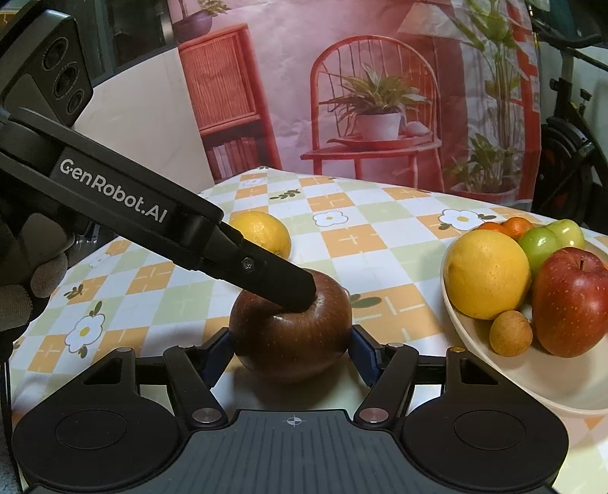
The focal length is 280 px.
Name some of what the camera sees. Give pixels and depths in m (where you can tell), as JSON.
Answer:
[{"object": "printed backdrop", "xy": [380, 95], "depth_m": 0.695}, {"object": "apple", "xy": [291, 345], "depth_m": 0.112}, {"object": "bowl", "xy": [551, 388]}]

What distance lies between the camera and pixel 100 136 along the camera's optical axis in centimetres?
96.4

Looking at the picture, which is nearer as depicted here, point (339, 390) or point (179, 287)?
point (339, 390)

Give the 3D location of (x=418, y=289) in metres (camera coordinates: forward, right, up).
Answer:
(0.202, 0.098, -0.019)

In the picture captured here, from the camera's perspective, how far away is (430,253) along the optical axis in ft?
0.78

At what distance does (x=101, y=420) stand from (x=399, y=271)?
22.4cm

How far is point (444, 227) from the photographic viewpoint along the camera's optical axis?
0.27 metres

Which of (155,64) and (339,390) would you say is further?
(155,64)

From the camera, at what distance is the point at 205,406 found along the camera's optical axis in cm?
6.0

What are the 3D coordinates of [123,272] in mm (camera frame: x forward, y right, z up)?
(320, -215, -9)

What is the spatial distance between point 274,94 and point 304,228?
0.58m

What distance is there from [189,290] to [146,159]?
107.2 centimetres

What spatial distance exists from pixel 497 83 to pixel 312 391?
3.597 ft

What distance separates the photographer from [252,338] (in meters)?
0.12

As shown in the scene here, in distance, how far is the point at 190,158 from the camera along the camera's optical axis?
1.07 m

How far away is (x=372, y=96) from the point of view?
27.50 inches

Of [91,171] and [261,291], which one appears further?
[261,291]

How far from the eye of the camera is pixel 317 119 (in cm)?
74.0
